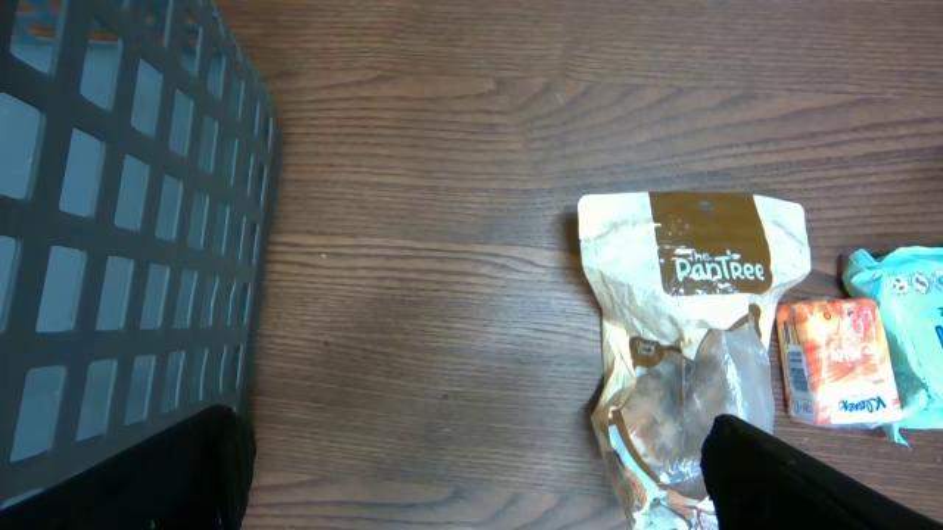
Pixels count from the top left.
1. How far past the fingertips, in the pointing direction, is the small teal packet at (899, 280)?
19.5 cm.
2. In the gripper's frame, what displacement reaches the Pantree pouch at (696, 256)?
It's 13.1 cm right, 4.6 cm down and 18.4 cm forward in the gripper's frame.
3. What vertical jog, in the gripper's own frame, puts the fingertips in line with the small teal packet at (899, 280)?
The gripper should go 6.7 cm down.
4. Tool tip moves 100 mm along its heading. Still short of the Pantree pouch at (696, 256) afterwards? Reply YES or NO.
YES
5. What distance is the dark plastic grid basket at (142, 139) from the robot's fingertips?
About 16.7 cm straight-line.
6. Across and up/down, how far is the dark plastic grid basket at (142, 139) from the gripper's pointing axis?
Go 12.2 cm left and 3.7 cm up.
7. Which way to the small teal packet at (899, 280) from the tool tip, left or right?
From what I can see, right.
